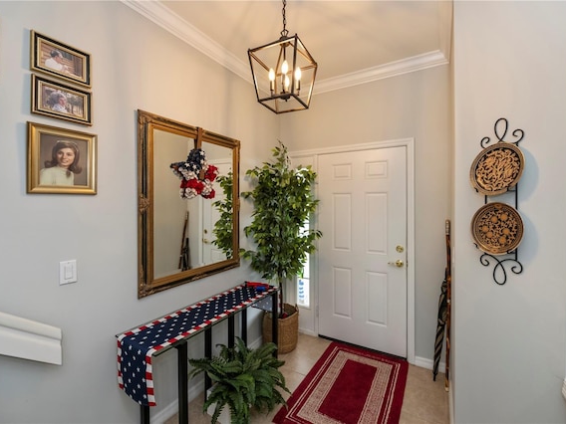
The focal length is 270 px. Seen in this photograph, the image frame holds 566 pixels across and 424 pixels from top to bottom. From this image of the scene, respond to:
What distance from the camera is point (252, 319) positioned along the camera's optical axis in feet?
8.69

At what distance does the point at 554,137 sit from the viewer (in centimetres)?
124

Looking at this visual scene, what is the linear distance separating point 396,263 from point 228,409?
1.80 metres

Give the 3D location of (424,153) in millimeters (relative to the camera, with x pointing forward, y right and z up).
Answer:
(2354, 1286, 527)

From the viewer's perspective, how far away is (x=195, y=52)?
206 centimetres

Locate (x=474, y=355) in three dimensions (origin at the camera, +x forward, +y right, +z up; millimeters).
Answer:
(1430, 1060, -793)

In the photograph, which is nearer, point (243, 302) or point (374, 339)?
point (243, 302)

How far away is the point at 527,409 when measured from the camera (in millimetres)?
1299

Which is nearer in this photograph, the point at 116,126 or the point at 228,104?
the point at 116,126

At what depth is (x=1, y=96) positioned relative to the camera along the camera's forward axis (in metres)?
1.18

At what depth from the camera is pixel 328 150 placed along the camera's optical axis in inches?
110

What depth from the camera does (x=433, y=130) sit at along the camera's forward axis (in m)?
2.31

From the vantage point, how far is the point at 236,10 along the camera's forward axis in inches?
71.3

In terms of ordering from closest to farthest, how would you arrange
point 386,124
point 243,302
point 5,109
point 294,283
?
point 5,109, point 243,302, point 386,124, point 294,283

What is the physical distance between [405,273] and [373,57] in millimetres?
1995

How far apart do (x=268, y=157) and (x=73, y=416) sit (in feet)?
7.86

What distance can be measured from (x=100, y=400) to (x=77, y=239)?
0.91 metres

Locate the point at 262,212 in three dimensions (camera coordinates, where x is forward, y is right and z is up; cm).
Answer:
(256, -19, 0)

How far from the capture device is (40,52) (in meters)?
1.28

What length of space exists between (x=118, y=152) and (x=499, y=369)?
2.43 m

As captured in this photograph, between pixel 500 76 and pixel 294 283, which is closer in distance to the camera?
pixel 500 76

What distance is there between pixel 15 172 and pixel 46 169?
11cm

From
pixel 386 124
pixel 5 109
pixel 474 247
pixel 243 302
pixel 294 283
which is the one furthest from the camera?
pixel 294 283
